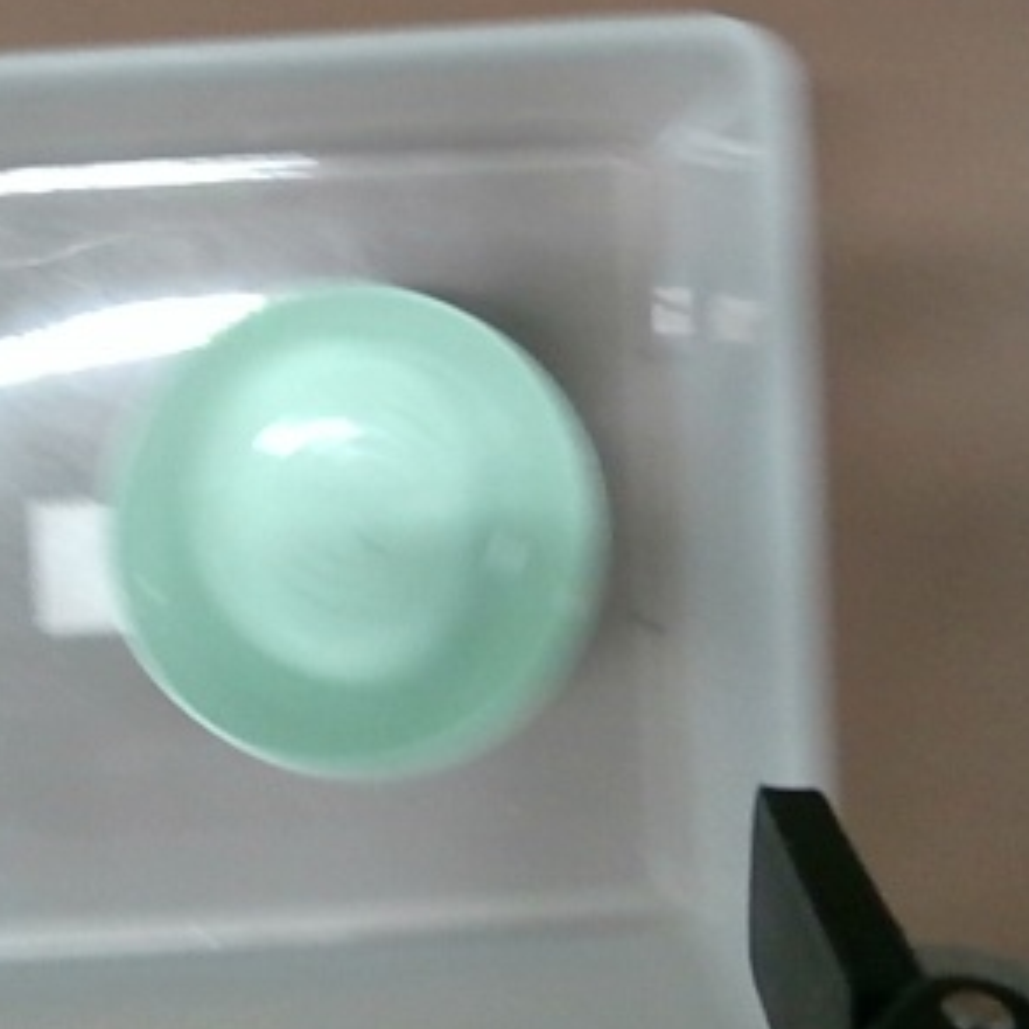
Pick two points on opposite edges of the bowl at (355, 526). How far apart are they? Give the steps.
True size: about 12.7 cm
Edge pixels: (203, 727), (516, 345)
Size in pixels = sqrt((516 - 203)^2 + (727 - 345)^2) = 494 px
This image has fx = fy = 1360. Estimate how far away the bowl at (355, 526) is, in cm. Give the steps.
Distance from the camera = focal length * true size / size in pixels = 1360 * 12.7 / 494 = 35.0 cm
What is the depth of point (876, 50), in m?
0.373
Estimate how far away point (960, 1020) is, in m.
0.103
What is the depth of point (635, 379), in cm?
37.4
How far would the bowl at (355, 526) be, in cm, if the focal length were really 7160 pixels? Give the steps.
Distance from the camera = focal length * true size / size in pixels = 7160 * 12.7 / 494 = 184.1 cm
